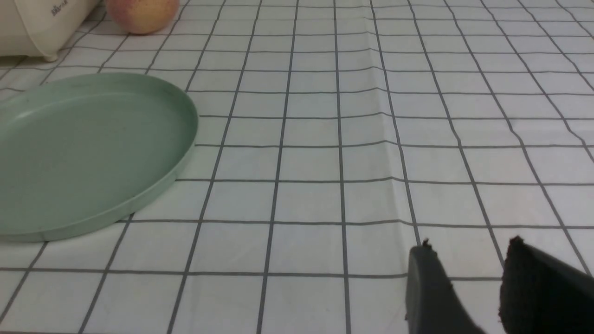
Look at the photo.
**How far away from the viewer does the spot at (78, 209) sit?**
I'd estimate 290 mm.

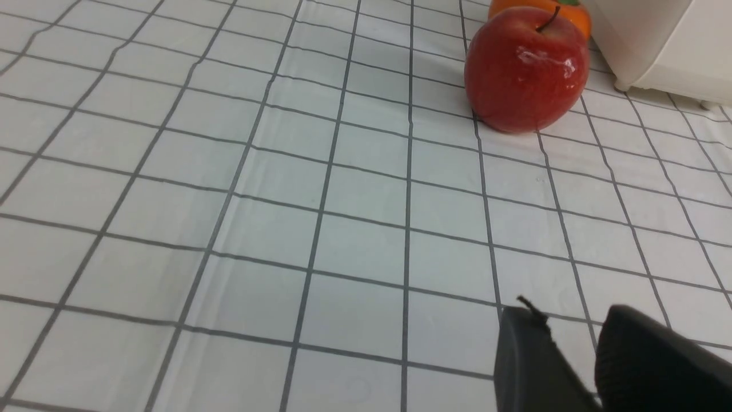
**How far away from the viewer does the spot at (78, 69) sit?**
I'd estimate 311 mm.

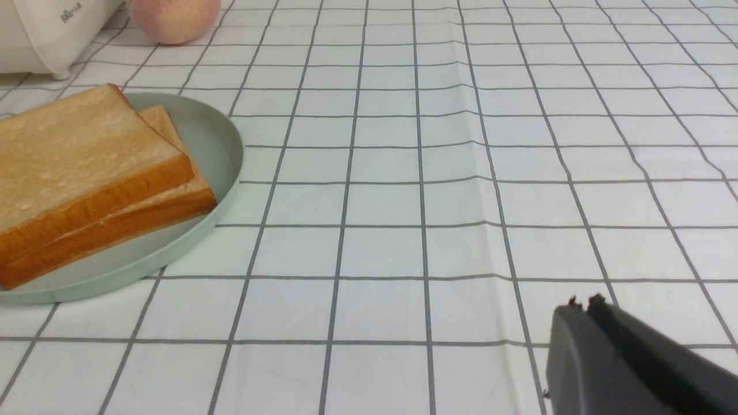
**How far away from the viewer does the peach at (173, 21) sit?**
I'd estimate 462 mm.

